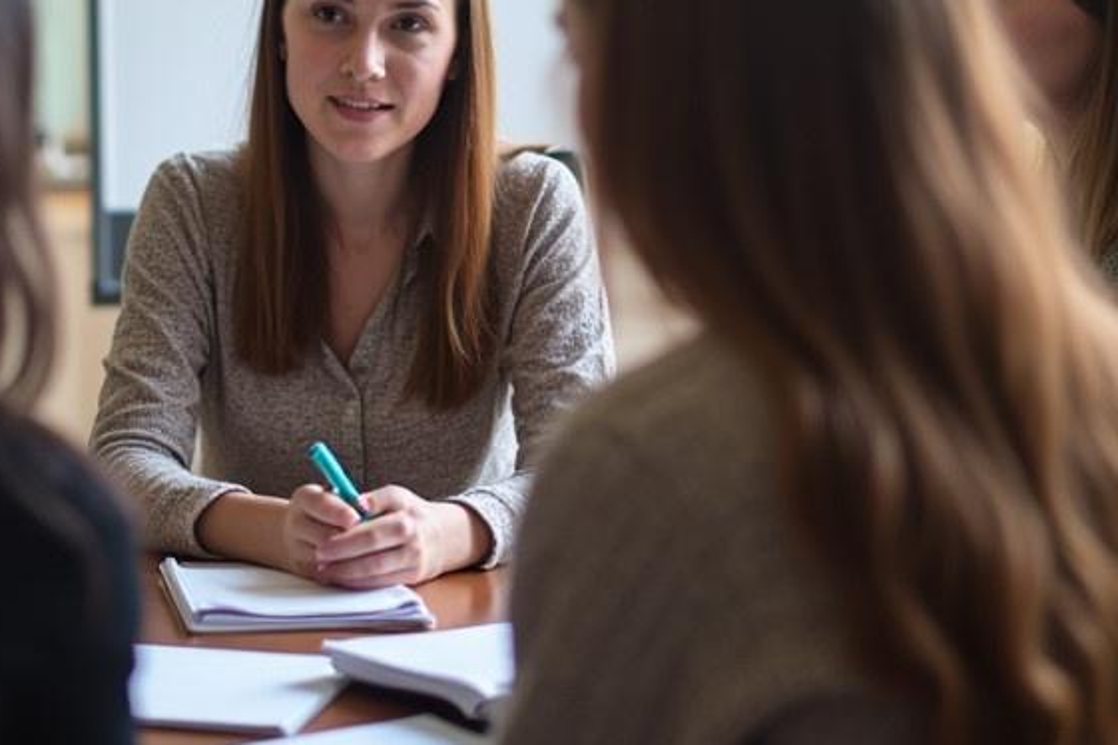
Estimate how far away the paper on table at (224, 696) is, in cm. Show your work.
Edge pixels: (131, 682), (337, 696)
Real span ~ 14.2 cm
Span in pixels = sqrt((337 - 131)**2 + (696 - 682)**2) = 206 px
Focal length ~ 2340 px
Depth = focal length * real span / span in pixels = 2340 * 14.2 / 206 = 161.3 cm
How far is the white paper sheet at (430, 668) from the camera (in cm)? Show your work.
Edge pixels: (325, 655), (512, 634)
Real span ~ 13.0 cm
Span in pixels = sqrt((512 - 325)**2 + (655 - 634)**2) = 188 px
Depth = focal length * real span / span in pixels = 2340 * 13.0 / 188 = 161.8 cm
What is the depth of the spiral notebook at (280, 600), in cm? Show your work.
Edge pixels: (167, 595), (433, 619)
Real span ~ 20.7 cm
Span in pixels = sqrt((433 - 167)**2 + (619 - 595)**2) = 267 px
Depth = focal length * real span / span in pixels = 2340 * 20.7 / 267 = 181.4 cm
